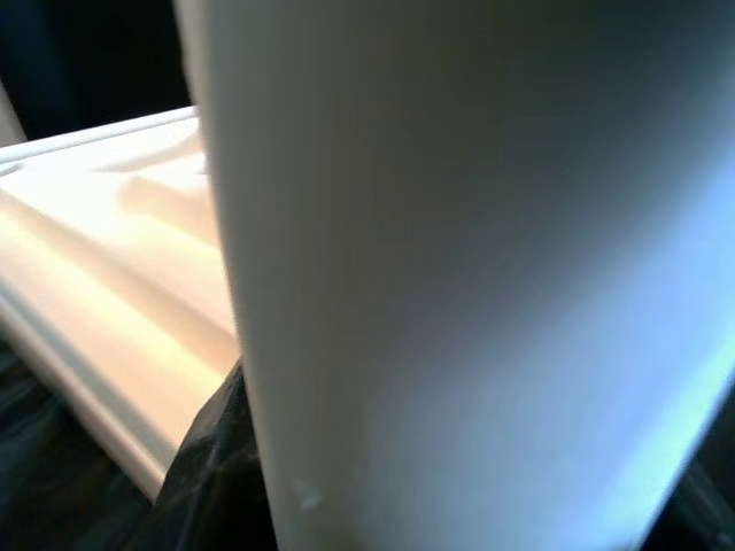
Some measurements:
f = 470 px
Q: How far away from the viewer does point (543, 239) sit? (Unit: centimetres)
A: Roughly 4.8cm from the viewpoint.
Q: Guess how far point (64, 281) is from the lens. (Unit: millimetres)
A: Roughly 197mm.
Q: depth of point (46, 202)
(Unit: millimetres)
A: The camera is 282mm from point (46, 202).
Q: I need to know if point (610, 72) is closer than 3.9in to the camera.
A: Yes
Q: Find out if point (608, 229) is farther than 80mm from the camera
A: No
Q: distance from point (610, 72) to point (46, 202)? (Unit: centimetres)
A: They're about 32.7cm apart.
